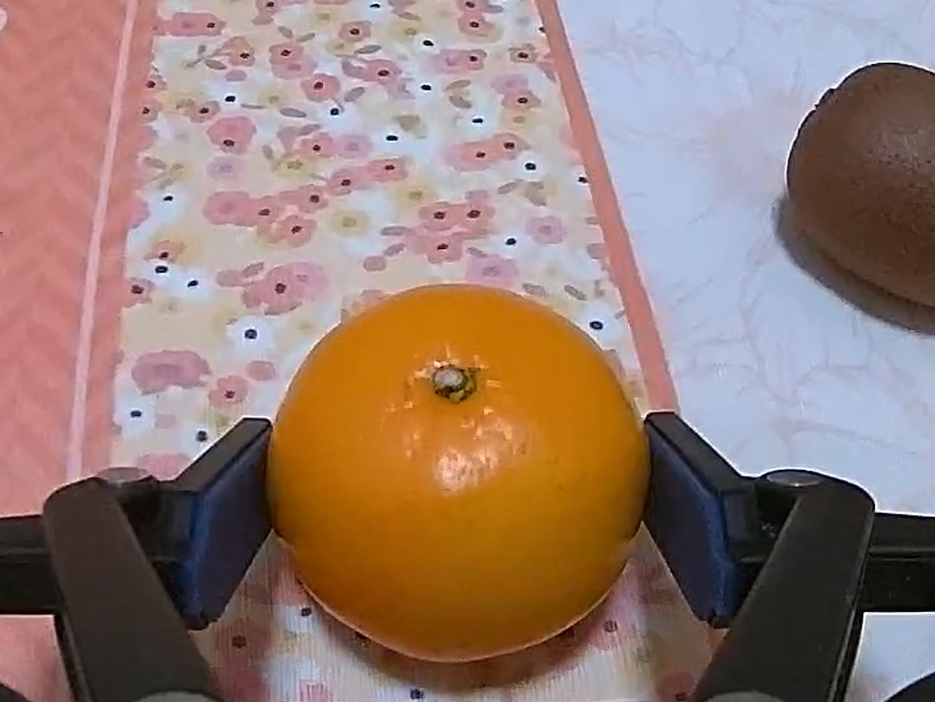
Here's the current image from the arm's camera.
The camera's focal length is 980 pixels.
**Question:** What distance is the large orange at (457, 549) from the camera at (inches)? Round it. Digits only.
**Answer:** 5

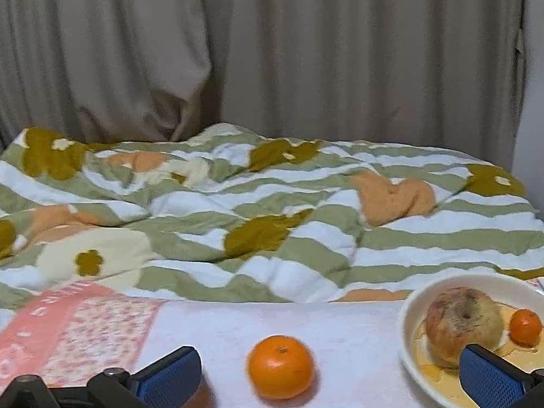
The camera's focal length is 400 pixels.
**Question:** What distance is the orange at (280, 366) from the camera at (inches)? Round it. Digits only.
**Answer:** 13

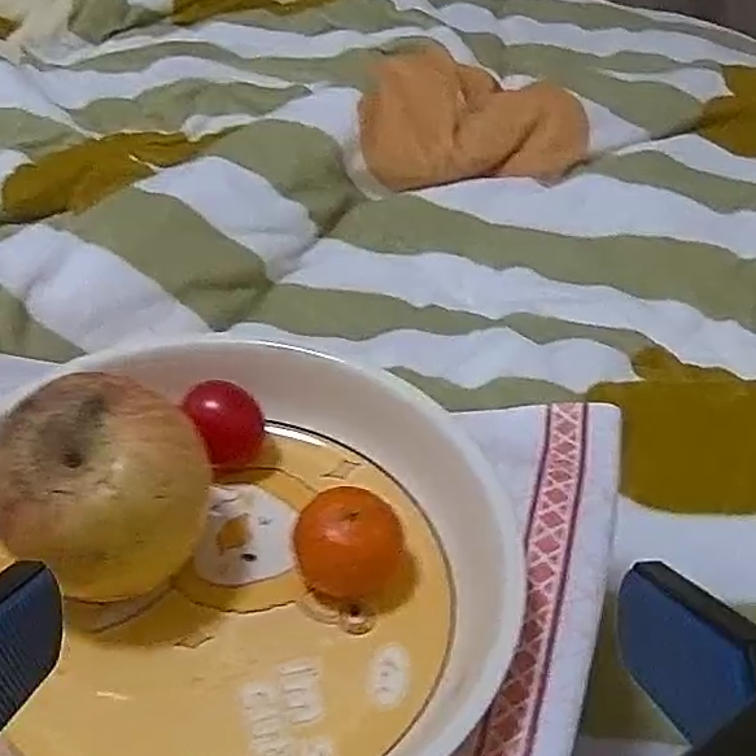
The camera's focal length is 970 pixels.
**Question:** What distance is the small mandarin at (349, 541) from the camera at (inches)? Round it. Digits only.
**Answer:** 12

